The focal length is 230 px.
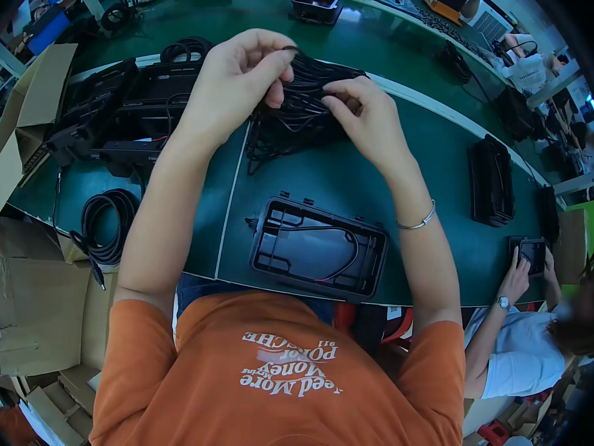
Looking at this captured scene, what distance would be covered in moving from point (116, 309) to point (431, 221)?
1.246ft

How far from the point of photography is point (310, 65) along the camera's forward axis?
0.32 metres

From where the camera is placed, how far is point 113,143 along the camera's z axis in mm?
225

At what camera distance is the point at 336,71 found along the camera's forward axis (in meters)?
0.33

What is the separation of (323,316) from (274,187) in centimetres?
33.6

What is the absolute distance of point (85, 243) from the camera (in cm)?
27.1

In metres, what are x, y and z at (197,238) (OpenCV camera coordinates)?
(-0.157, 0.024, 0.335)

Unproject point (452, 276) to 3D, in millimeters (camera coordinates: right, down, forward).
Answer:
(209, 71, 246)

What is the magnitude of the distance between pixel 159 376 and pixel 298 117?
378mm

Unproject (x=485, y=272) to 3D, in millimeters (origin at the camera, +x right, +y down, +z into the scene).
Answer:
(430, 110, 372)

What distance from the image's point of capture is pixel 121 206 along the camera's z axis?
300 mm

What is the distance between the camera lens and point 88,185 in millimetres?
312

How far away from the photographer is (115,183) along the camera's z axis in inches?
12.37

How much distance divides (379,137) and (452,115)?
0.35m

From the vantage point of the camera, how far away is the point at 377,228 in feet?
0.98

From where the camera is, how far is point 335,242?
0.32 m

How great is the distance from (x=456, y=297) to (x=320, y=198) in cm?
25.8
